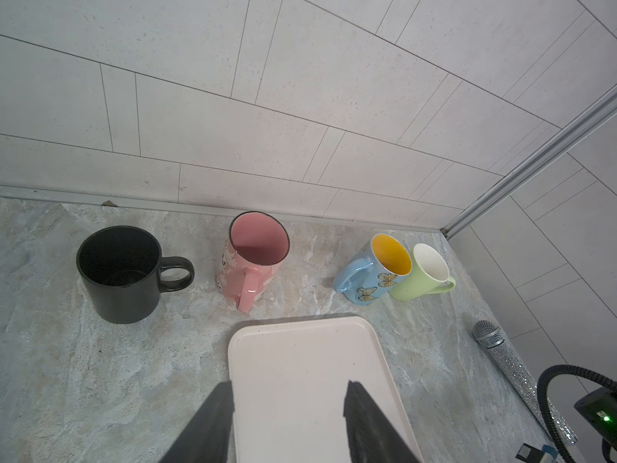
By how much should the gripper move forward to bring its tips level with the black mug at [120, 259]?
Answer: 23.3 cm
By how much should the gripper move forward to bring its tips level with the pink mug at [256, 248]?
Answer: 29.9 cm
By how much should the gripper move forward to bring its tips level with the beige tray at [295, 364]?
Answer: 20.7 cm
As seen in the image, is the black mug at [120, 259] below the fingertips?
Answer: no
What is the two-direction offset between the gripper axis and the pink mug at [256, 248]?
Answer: 5.5 cm left; 10.4 cm down
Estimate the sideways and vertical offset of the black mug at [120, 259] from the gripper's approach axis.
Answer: 22.4 cm left; 8.3 cm down
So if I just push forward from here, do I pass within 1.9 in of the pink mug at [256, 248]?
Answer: no
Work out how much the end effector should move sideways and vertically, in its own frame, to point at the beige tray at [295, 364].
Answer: 0.6 cm right; 23.8 cm down
